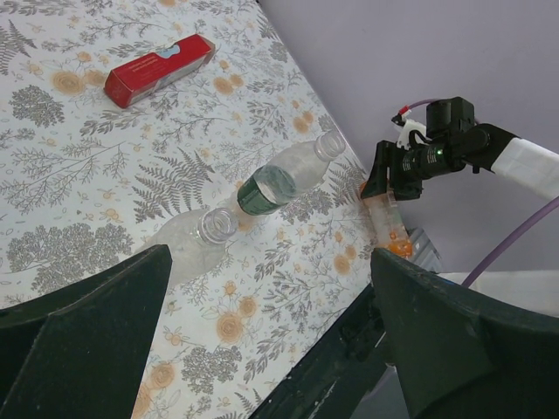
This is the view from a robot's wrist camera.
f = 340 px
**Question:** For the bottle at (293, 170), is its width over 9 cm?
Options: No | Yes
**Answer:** No

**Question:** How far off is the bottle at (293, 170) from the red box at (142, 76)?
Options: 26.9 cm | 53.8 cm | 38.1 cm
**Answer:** 26.9 cm

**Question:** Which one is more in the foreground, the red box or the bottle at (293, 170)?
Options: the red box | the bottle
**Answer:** the bottle

